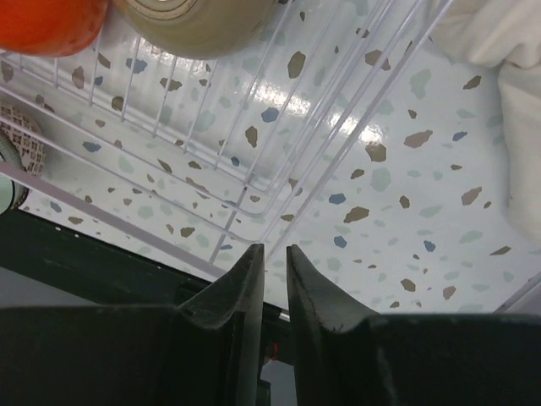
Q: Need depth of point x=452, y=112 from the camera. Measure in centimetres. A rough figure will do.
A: About 26 cm
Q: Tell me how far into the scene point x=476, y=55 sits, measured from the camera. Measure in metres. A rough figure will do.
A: About 0.19 m
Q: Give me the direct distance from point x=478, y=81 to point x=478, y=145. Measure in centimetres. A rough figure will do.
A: About 5 cm
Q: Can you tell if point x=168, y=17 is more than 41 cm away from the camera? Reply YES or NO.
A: NO
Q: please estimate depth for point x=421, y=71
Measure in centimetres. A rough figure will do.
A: About 25 cm
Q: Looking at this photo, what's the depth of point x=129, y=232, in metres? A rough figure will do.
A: About 0.23 m
